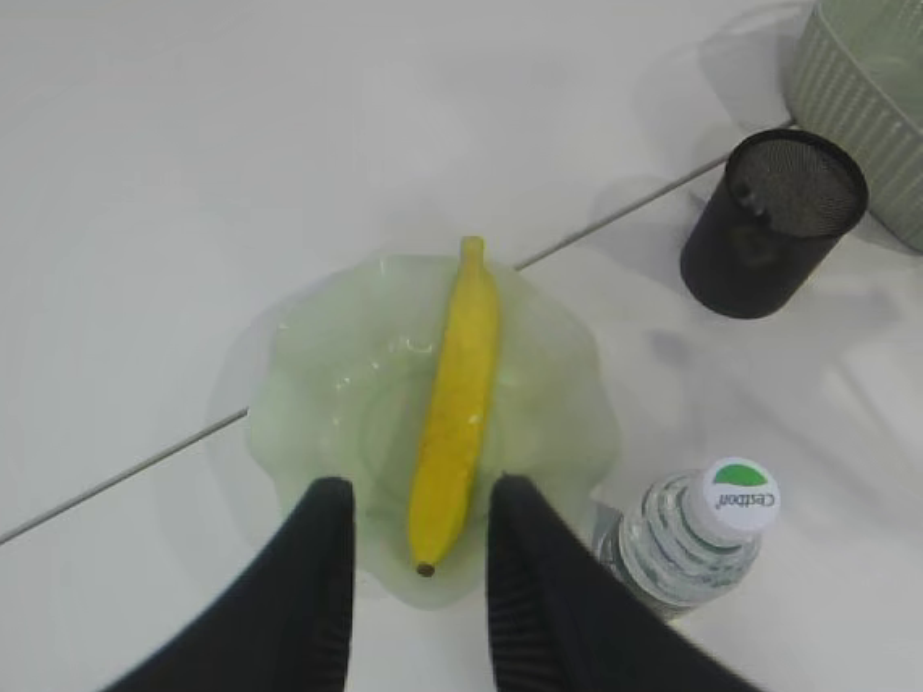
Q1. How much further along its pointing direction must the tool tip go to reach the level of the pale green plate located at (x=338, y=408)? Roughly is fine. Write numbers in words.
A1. Fifteen inches.

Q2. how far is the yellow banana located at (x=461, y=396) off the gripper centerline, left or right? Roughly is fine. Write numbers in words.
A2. Right: one inch.

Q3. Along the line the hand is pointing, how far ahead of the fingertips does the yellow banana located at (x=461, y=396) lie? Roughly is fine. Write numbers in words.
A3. Fourteen inches.

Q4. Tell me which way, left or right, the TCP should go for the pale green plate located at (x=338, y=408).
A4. Left.

